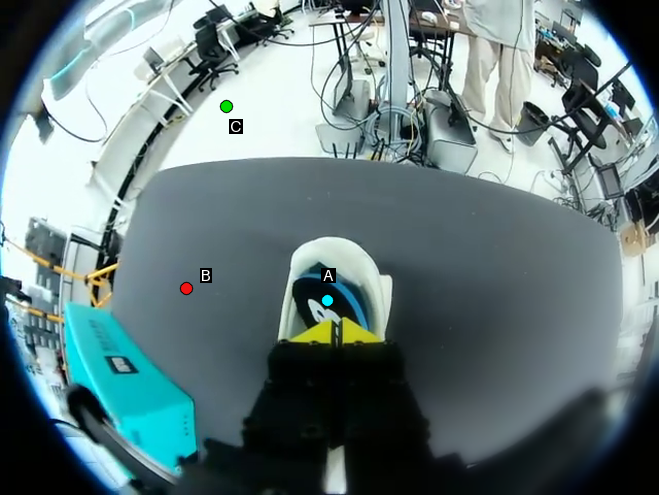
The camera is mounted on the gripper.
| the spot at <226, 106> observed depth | 1.744 metres. |
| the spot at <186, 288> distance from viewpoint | 0.275 metres. |
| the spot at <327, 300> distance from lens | 0.132 metres. |
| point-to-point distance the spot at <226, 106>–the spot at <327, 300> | 2.456 metres. |
